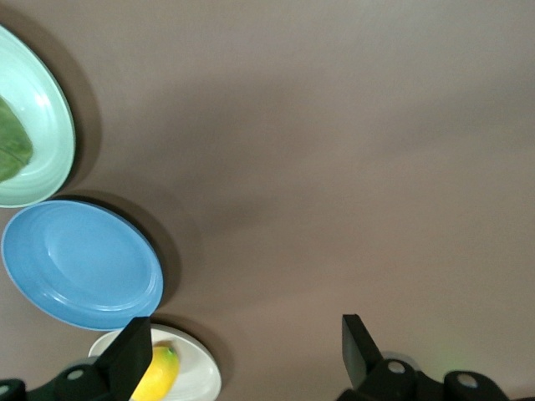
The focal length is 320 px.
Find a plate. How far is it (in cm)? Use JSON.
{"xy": [78, 261], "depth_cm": 40.8}
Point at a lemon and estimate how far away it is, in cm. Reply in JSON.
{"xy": [156, 382], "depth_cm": 43.2}
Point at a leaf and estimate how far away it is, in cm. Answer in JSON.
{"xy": [15, 144], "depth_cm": 33.1}
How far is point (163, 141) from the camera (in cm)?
34.5
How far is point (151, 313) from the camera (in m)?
0.420
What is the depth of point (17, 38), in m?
0.291
